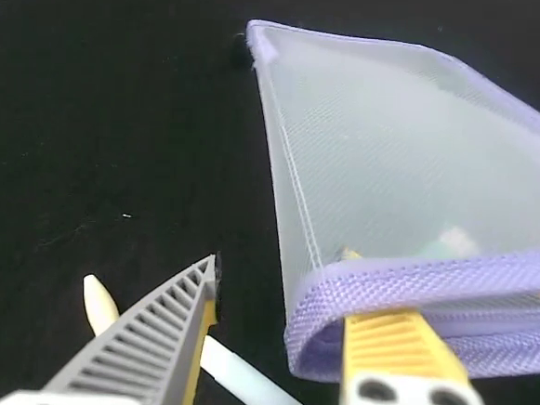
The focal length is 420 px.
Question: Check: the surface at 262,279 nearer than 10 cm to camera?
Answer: no

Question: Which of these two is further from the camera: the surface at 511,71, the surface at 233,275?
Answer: the surface at 511,71

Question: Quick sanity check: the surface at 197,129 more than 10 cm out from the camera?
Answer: yes

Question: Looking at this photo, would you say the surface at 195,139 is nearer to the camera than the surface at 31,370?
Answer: no

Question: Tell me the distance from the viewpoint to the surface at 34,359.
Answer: ~19.7 cm

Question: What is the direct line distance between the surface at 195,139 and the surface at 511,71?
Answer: ~24.4 cm

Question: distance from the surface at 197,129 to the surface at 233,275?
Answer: ~10.2 cm

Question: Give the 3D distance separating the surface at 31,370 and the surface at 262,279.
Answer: ~11.4 cm

